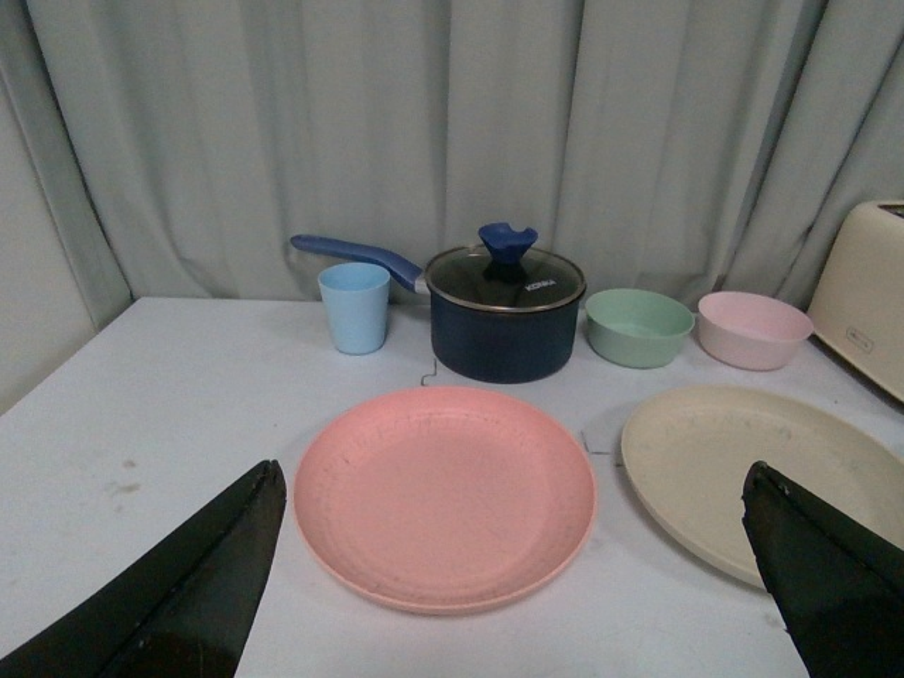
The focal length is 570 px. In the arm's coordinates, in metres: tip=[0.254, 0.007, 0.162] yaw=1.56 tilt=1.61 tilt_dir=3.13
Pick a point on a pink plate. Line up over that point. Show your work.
Pink plate: pixel (444, 500)
Where the gripper would land: below the image
Gap right in the image ≈ -0.006 m
Gap up in the image ≈ 0.253 m
Image right, in the arm's axes = (cos(yaw), sin(yaw)) = (cos(1.56), sin(1.56)) = (0.011, 1.000)
Image up, in the arm's axes = (-sin(yaw), cos(yaw)) = (-1.000, 0.011)
Move = gap right × image right + gap up × image up = -0.006 × (0.011, 1.000) + 0.253 × (-1.000, 0.011) = (-0.253, -0.003) m
Goal = tip + move = (0.254, 0.007) + (-0.253, -0.003) = (0.001, 0.004) m
Distance to move = √((-0.253)² + (-0.003)²) = 0.253 m
Lined up before the move (within 0.02 m)? 0.253 ≥ 0.02, so no
